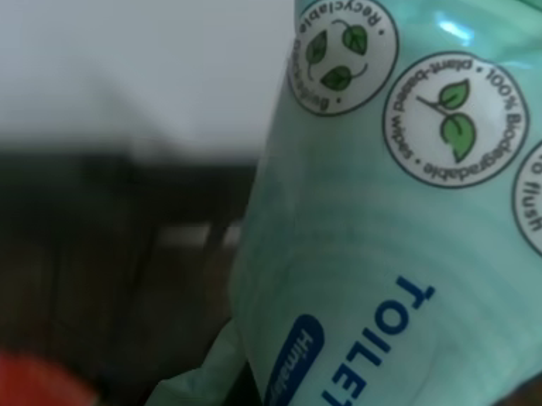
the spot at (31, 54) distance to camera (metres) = 0.31
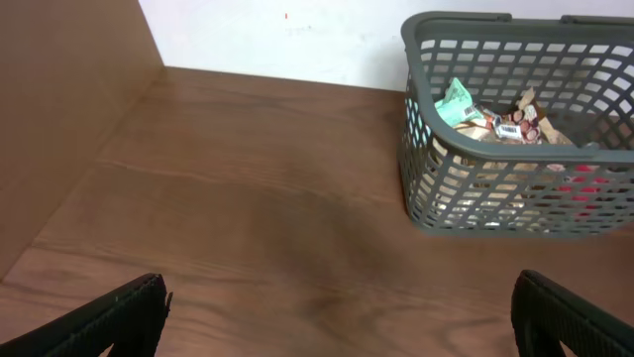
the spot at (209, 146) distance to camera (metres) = 0.70
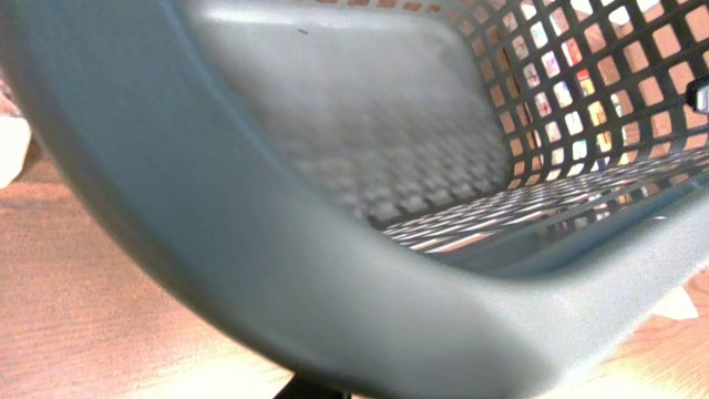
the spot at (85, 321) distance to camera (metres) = 0.24
